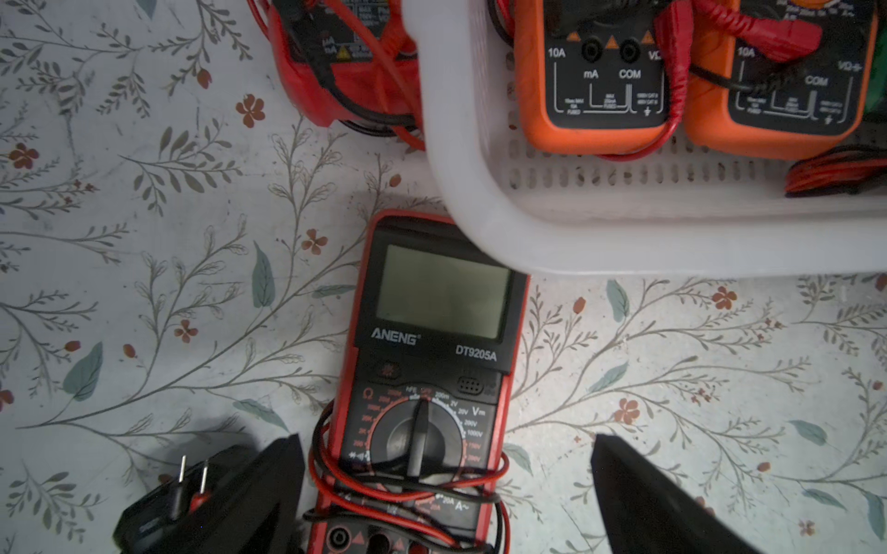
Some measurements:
**Question:** Against the orange meter near column 786, row 110, is the red-and-black multimeter near column 417, row 424 positioned right or left in this shot?
**Answer:** Left

**Question:** Should the orange meter near column 786, row 110 go down or up in the frame in order to reach the red-and-black multimeter near column 417, row 424?
**Answer:** Down

**Question:** Will moving the gripper forward by 2 cm overshoot the red-and-black multimeter near column 417, row 424 at the fingertips? (yes/no)
**Answer:** No

**Question:** would the gripper's fingertips end up short of the orange meter near column 786, row 110 after going 20 cm forward? (yes/no)
**Answer:** No

